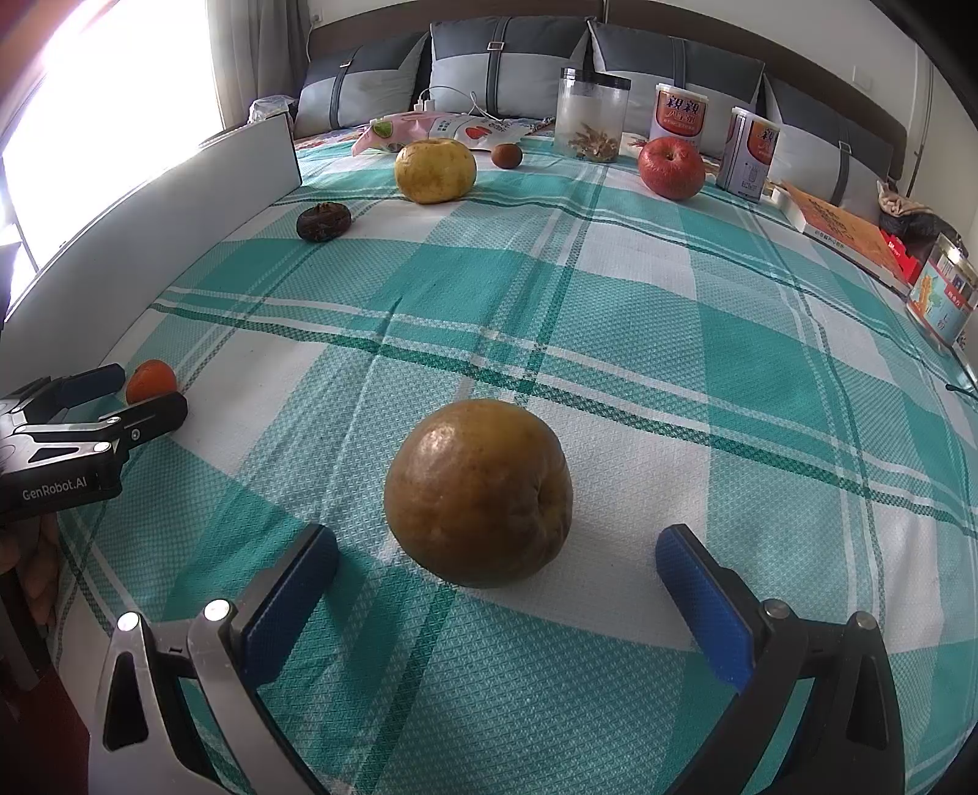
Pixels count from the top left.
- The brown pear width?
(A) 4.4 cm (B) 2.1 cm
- A
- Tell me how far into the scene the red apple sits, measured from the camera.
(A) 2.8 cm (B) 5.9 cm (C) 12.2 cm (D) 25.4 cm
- D
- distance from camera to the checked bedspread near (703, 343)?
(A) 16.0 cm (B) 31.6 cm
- A
